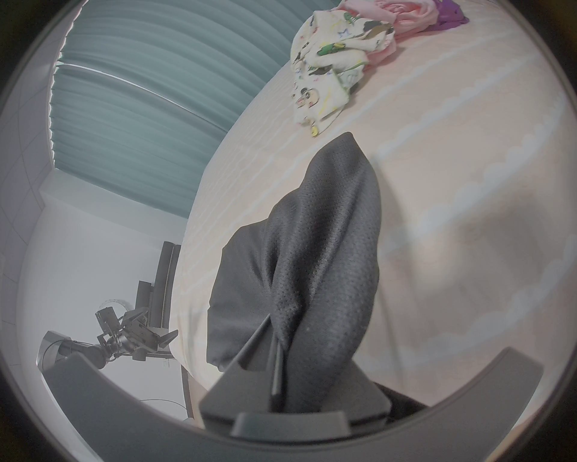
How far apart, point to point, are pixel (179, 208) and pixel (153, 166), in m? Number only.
0.782
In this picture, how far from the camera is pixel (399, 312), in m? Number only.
0.080
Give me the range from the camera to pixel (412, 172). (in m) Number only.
0.096
